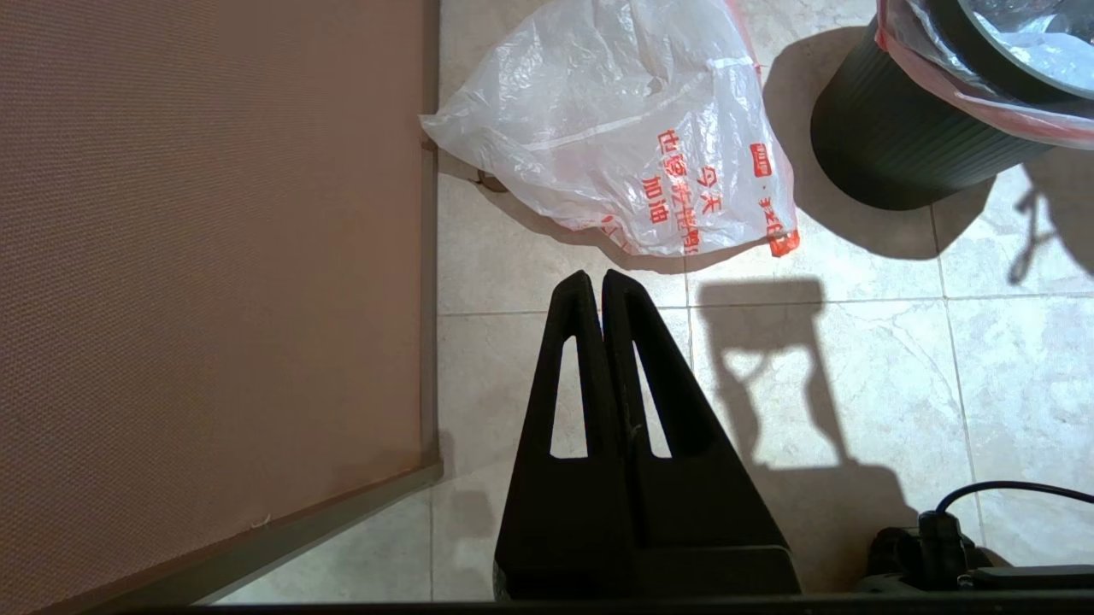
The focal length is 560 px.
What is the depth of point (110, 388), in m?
0.244
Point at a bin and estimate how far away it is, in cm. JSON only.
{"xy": [890, 145], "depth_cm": 57.1}
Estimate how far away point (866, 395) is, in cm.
64.4
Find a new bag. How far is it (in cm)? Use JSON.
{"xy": [632, 128], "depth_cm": 60.6}
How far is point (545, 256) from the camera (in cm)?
68.8
